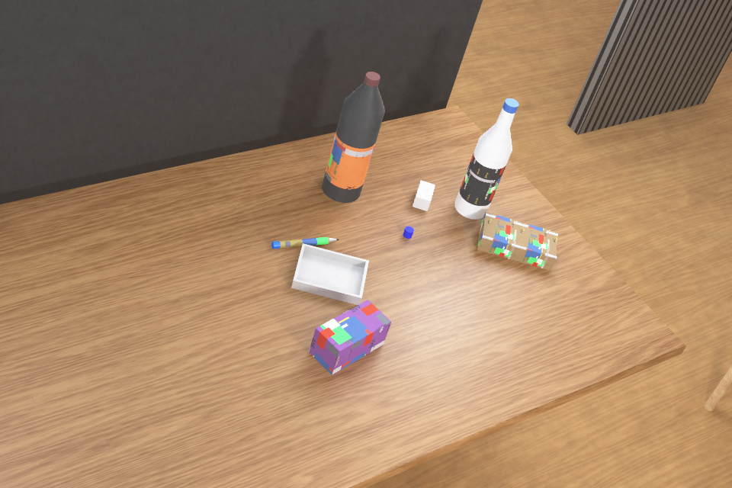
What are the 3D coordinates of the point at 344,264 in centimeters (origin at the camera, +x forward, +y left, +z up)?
(230.0, 4.5, -4.3)

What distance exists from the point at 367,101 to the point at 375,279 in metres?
0.365

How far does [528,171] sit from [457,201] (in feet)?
4.098

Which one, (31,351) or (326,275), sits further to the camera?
(326,275)

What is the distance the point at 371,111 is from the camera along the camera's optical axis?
2.288 meters

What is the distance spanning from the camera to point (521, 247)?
2.408 metres

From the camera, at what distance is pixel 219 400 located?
1982 mm

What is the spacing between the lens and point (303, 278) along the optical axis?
2.244m

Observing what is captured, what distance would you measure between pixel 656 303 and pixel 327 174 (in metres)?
1.390

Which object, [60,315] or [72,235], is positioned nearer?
[60,315]

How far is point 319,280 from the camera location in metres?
2.252

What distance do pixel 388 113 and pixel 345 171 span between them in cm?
42.6

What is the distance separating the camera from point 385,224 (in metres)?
2.425

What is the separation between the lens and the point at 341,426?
200.2cm

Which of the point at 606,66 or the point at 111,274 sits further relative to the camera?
the point at 606,66

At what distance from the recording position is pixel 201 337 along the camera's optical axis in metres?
2.078

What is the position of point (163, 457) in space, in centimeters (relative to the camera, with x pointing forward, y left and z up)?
(187.0, 34.0, -35.9)
